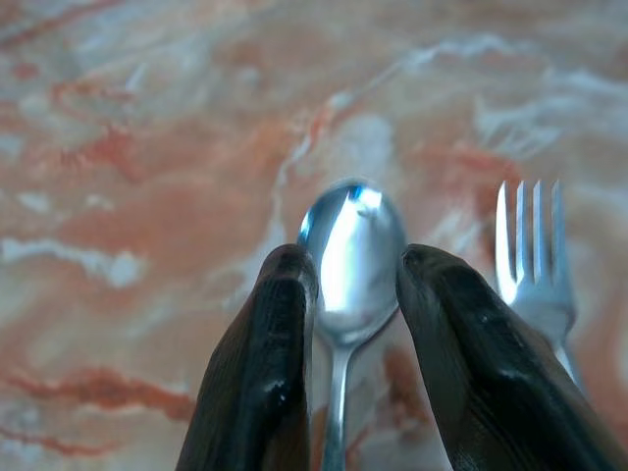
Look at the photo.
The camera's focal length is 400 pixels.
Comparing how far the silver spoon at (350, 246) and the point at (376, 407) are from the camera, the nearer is the point at (376, 407).
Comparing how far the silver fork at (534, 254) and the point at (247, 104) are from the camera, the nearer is the silver fork at (534, 254).
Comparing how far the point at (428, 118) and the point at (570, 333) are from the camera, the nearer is the point at (570, 333).
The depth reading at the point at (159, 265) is 0.16 m.
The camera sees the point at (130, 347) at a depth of 0.14 m.
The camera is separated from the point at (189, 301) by 0.15 m.
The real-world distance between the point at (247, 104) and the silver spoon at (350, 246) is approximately 0.11 m.
